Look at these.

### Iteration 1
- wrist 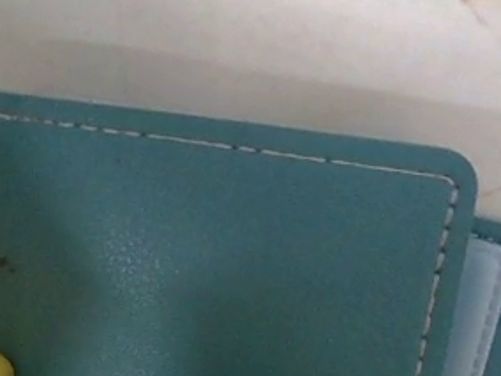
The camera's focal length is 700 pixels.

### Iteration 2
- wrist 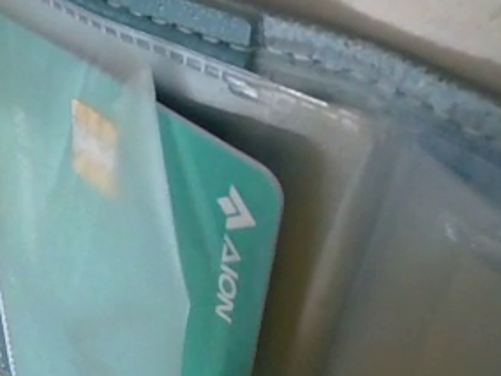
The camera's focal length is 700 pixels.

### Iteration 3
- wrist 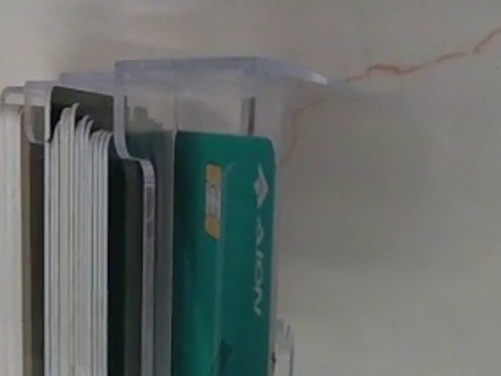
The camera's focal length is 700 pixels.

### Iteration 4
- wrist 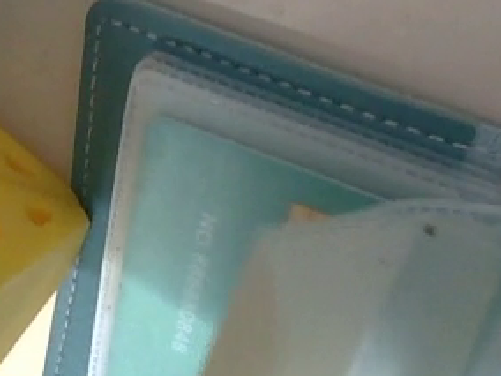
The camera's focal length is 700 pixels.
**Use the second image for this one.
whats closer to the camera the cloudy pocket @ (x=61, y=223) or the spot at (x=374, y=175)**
It's the spot at (x=374, y=175).

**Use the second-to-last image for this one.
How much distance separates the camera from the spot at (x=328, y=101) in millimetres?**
The camera is 190 millimetres from the spot at (x=328, y=101).

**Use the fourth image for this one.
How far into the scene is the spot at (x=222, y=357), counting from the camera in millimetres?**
105 millimetres, roughly.

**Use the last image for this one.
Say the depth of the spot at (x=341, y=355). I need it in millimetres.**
I'd estimate 100 millimetres.

